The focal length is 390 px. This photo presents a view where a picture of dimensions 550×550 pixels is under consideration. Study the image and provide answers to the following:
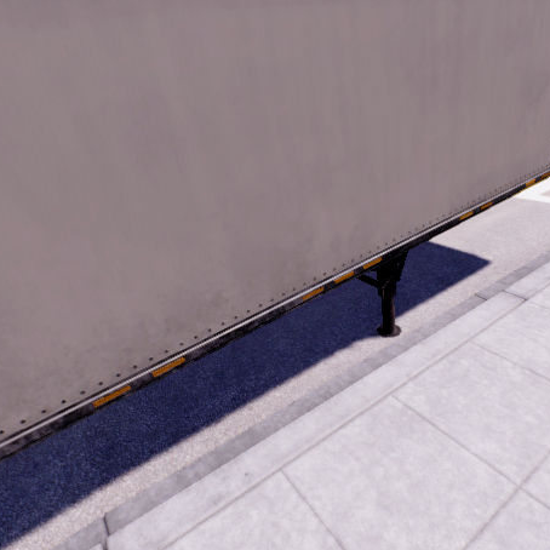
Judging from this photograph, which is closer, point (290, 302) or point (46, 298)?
point (46, 298)

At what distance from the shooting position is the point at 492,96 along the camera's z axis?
420 cm

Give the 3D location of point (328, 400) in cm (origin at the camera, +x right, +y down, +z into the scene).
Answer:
(53, 119, 363)

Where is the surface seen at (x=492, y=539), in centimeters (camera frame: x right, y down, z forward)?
(141, 171, 235)

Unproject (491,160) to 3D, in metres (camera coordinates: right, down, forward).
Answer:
(2.69, -1.41, 4.57)

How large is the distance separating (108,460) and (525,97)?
20.1 ft

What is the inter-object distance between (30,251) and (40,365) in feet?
2.47

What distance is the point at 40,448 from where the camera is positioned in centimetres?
409

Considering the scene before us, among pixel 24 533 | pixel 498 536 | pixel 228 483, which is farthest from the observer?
pixel 24 533

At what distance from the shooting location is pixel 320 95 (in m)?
3.07

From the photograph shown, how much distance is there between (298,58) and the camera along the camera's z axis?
2878 millimetres

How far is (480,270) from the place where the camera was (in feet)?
19.9

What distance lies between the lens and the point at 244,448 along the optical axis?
3.56m

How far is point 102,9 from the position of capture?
222 centimetres

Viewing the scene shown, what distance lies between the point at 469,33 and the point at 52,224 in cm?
407

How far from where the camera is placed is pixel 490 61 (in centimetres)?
399

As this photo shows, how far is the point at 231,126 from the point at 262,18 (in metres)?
0.73

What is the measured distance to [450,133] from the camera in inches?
158

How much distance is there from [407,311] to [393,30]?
135 inches

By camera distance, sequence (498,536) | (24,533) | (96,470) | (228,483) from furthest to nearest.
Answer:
(96,470)
(24,533)
(228,483)
(498,536)

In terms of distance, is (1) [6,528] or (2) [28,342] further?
(1) [6,528]

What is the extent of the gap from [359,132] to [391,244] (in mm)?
1264

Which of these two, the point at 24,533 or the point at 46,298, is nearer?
the point at 46,298
